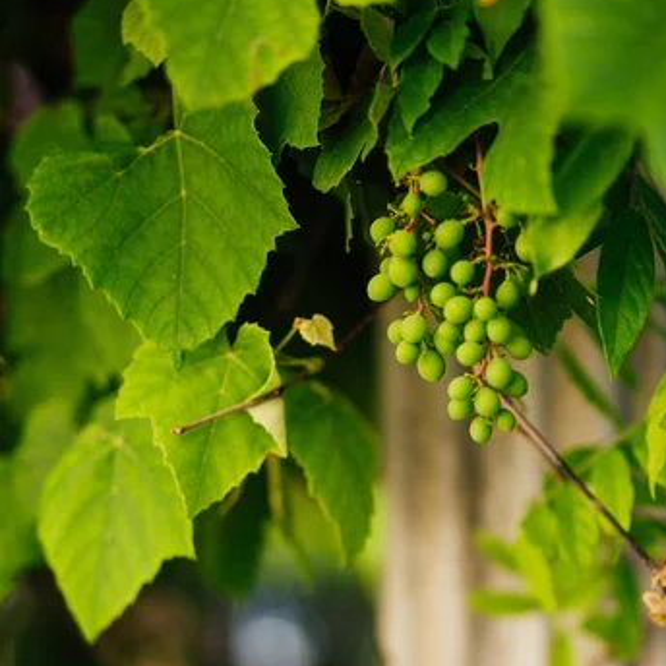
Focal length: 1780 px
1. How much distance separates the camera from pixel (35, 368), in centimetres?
about 98.7 centimetres
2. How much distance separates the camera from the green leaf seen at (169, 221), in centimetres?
about 70.1 centimetres
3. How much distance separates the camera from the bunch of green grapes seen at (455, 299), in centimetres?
about 66.6 centimetres
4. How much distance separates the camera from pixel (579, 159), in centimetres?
about 60.3 centimetres
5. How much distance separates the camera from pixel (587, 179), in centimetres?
about 60.2 centimetres
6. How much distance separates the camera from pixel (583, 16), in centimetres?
about 52.3 centimetres
